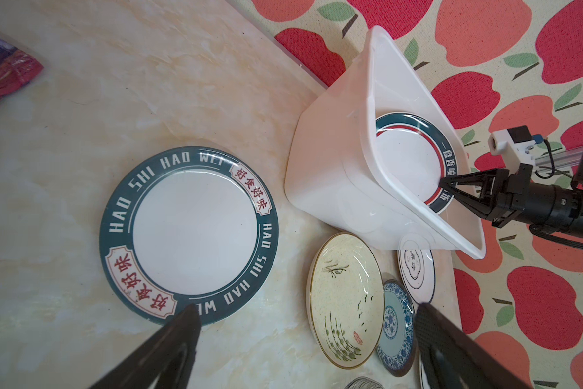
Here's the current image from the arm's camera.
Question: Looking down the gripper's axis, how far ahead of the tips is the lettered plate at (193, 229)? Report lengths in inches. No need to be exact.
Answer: 5 inches

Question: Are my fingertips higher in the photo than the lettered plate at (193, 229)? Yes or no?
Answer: no

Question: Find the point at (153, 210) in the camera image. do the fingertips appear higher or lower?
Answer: lower

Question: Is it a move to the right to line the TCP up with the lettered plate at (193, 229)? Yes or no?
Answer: no

